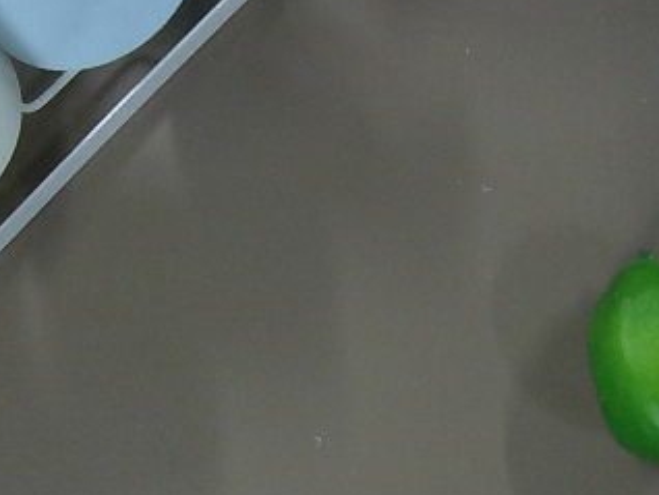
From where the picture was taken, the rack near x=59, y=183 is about 37 centimetres away.
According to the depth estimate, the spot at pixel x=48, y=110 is 38 centimetres from the camera.
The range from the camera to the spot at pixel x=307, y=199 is 37 centimetres.
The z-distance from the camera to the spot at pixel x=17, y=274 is 37 centimetres.
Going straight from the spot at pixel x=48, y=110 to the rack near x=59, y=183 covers 3 centimetres.
